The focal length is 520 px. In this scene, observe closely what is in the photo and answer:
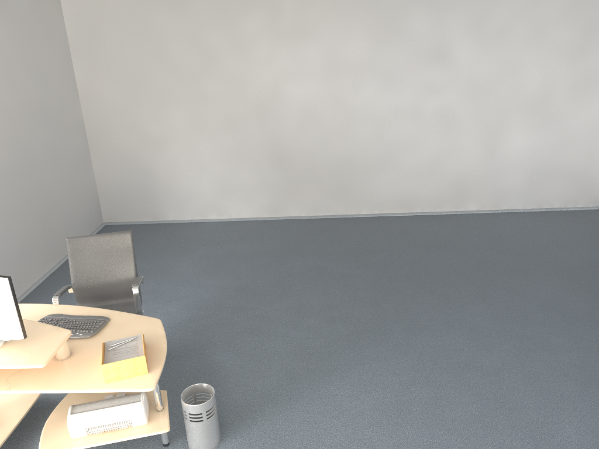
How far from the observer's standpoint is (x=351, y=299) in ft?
16.3

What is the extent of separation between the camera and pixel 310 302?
4.96 metres

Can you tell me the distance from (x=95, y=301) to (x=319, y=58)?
403 cm

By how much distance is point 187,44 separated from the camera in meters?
6.46

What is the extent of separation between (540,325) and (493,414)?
129 cm

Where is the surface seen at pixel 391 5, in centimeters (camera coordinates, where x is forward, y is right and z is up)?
(620, 109, 262)

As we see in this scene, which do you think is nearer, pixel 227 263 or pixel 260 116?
pixel 227 263

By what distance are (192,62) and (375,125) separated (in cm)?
247

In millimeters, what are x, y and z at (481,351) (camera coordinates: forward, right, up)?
(4099, 1435, -1001)

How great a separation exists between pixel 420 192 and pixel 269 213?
208 cm

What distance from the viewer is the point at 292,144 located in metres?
6.84

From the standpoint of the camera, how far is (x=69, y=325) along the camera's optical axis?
130 inches

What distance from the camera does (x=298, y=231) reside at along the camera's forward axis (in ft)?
22.1

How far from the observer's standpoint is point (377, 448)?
3207 mm

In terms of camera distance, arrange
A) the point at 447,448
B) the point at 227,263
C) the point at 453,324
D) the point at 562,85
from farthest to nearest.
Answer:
the point at 562,85 > the point at 227,263 > the point at 453,324 > the point at 447,448

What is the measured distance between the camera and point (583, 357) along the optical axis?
13.0 ft

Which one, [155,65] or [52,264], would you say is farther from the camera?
[155,65]

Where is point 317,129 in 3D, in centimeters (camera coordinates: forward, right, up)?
(676, 24, 124)

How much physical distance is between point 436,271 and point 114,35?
4.80 metres

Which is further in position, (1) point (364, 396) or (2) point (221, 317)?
(2) point (221, 317)

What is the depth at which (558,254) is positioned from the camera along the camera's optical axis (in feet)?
18.7

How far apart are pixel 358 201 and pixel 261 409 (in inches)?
157

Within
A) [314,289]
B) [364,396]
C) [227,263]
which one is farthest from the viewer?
[227,263]
